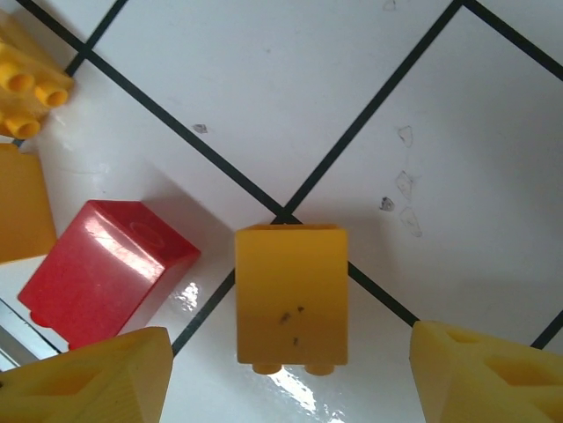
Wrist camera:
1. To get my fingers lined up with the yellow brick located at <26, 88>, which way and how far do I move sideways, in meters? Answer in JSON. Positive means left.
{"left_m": 0.088}
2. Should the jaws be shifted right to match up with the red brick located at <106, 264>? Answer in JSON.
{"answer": false}
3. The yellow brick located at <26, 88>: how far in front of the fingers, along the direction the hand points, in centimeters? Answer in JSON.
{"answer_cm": 5.4}
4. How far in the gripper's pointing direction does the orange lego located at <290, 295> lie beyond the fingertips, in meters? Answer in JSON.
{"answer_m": 0.011}
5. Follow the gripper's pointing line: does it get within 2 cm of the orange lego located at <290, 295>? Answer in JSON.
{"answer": true}
